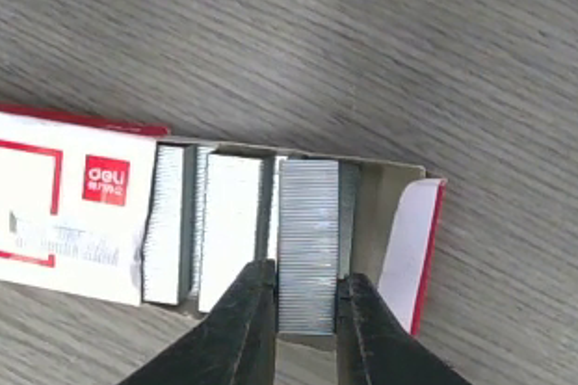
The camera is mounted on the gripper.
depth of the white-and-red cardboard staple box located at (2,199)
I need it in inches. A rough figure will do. 6in, roughly.
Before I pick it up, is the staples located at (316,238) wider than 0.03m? no
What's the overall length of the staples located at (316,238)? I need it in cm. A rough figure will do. 4cm, roughly.
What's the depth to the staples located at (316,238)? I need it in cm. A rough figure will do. Close to 15cm.
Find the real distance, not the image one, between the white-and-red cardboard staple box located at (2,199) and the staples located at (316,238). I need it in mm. Looks like 71mm.
